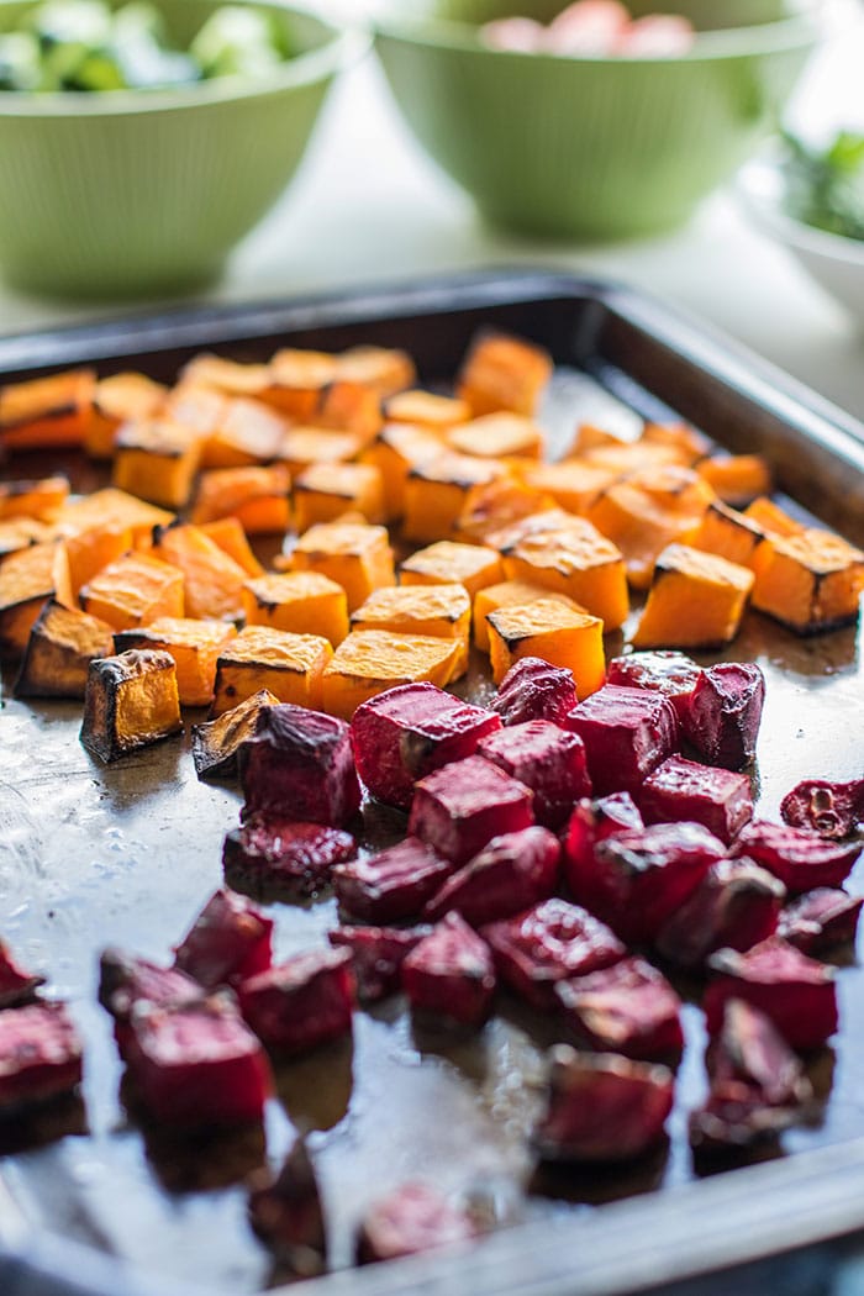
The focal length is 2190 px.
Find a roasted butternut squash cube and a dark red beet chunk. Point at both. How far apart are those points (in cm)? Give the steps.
Roasted butternut squash cube: pixel (384, 667), depth ≈ 41.3 cm
Dark red beet chunk: pixel (414, 737), depth ≈ 38.2 cm
Offset in the image plane ≈ 1.4 cm
Depth offset = 41.3 - 38.2 = 3.1 cm
Straight-line distance = sqrt(offset in the image plane^2 + depth offset^2) = sqrt(1.4^2 + 3.1^2) = 3.4 cm
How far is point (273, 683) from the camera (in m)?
0.41
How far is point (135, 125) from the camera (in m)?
0.53
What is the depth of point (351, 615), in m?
0.45
